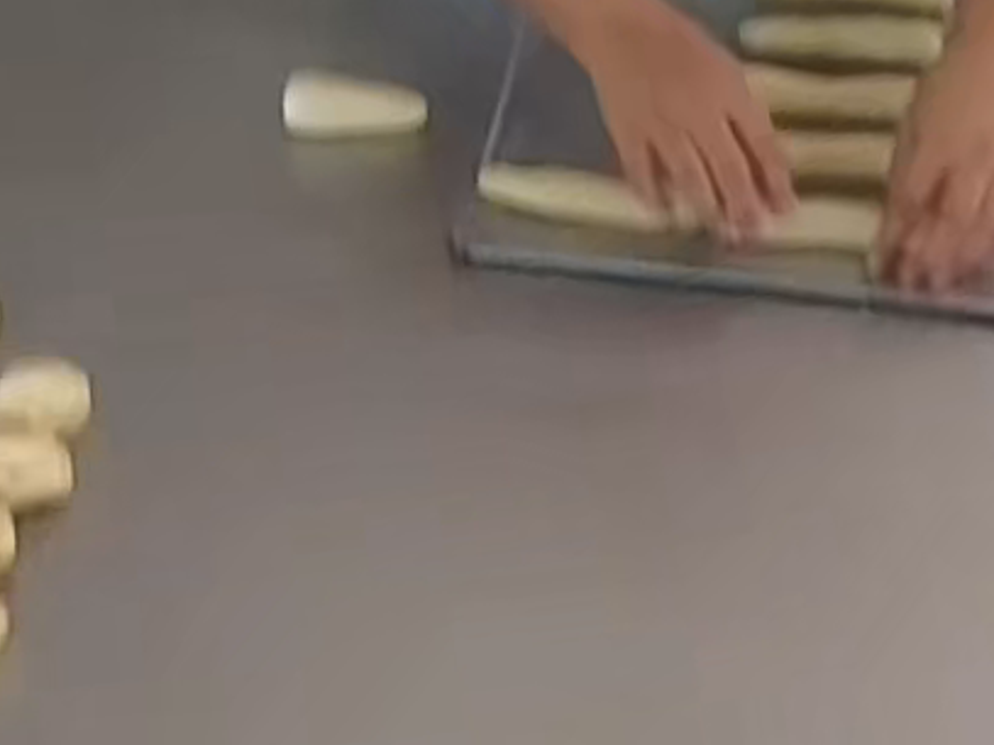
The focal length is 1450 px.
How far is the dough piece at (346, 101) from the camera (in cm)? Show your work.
Endpoints: (281, 102), (429, 115)
Actual size ~ 9.5 cm
Size in the image = sqrt((429 - 281)**2 + (115 - 102)**2) = 149 px
Distance = focal length * actual size / size in the image = 1450 * 9.5 / 149 = 92.4 cm
